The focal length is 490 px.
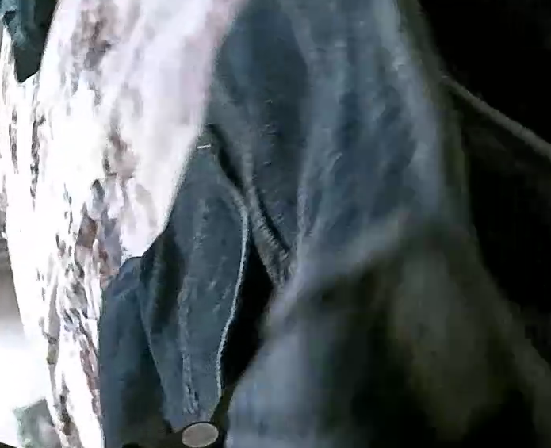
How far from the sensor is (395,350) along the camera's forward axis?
5.8 centimetres

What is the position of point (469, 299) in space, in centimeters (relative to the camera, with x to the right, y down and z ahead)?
(2.3, 0.9, 5.5)

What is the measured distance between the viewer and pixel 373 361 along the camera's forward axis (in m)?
0.059

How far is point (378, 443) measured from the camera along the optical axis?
0.057 meters

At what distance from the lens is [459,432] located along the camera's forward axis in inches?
2.22

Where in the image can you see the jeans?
(323, 171)

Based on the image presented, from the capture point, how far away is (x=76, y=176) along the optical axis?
0.585 m

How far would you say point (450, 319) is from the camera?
0.056 m

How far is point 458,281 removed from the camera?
0.182 ft

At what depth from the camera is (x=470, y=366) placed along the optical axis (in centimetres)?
5.5
